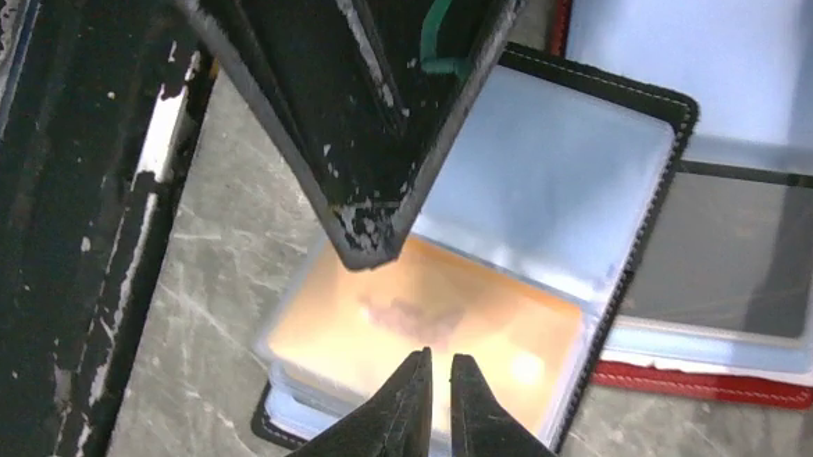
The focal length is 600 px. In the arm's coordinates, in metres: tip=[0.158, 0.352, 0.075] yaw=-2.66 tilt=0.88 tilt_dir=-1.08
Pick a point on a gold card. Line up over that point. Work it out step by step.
Gold card: at (432, 302)
Spot straight below the gripper: (448, 349)
Error right in the picture: about -0.005 m
Error up in the picture: about 0.016 m
Picture right, in the arm's axes = (cos(yaw), sin(yaw)) = (cos(-2.66), sin(-2.66)) = (-0.886, -0.463)
Picture up, in the arm's axes = (-sin(yaw), cos(yaw)) = (0.463, -0.886)
Move = error right * picture right + error up * picture up = -0.005 * (-0.886, -0.463) + 0.016 * (0.463, -0.886) = (0.012, -0.012) m
New position = tip + move = (0.158, 0.352) + (0.012, -0.012) = (0.170, 0.340) m
Length of the move = sqrt(0.012^2 + (-0.012)^2) = 0.017 m
Lined up to begin with (within 0.02 m)? 0.017 < 0.02, so yes
